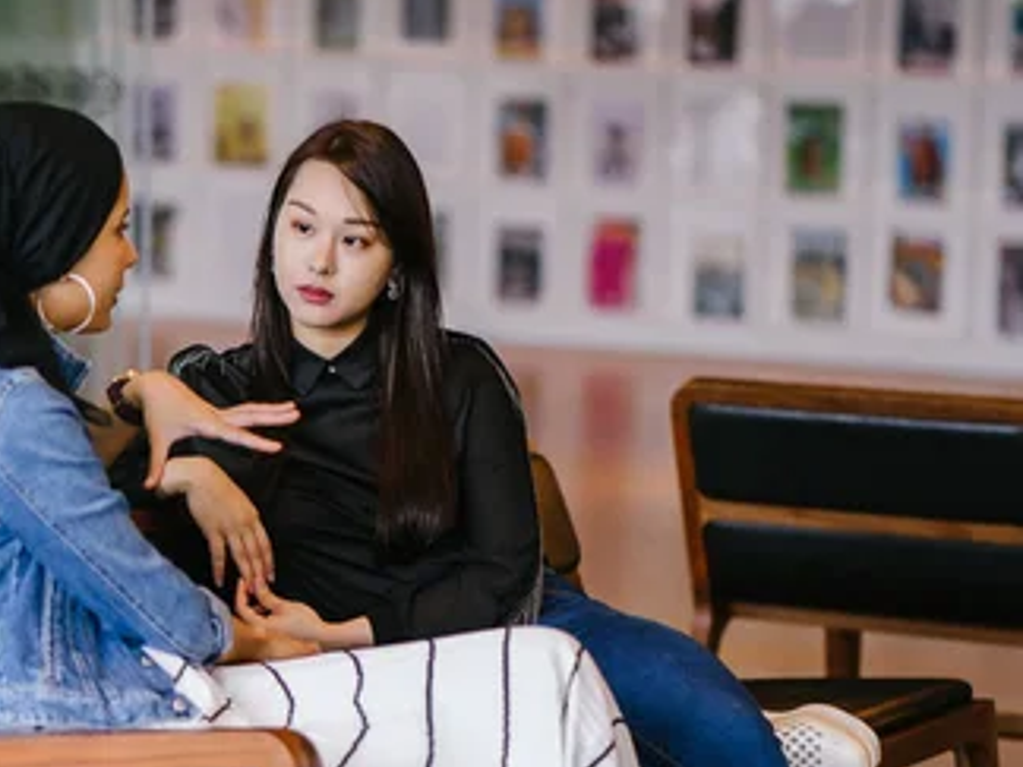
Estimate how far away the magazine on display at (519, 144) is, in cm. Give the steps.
Opposite edges: (523, 98), (523, 180)
True span ≈ 31.5 cm
Apparent span = 180 - 98 = 82 px
Focal length ≈ 3150 px
Distance from the camera = focal length × true span / apparent span = 3150 × 31.5 / 82 = 1210.1 cm
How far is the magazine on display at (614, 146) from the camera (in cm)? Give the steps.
Opposite edges: (617, 95), (617, 186)
True span ≈ 34.3 cm
Apparent span = 186 - 95 = 91 px
Distance from the camera = focal length × true span / apparent span = 3150 × 34.3 / 91 = 1187.3 cm
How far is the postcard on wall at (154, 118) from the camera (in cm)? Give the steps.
Opposite edges: (157, 83), (157, 162)
True span ≈ 31.6 cm
Apparent span = 162 - 83 = 79 px
Distance from the camera = focal length × true span / apparent span = 3150 × 31.6 / 79 = 1260.0 cm
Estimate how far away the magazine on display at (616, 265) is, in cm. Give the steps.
Opposite edges: (616, 218), (609, 313)
True span ≈ 36.0 cm
Apparent span = √((616 - 609)² + (313 - 218)²) = 95 px
Distance from the camera = focal length × true span / apparent span = 3150 × 36.0 / 95 = 1193.7 cm
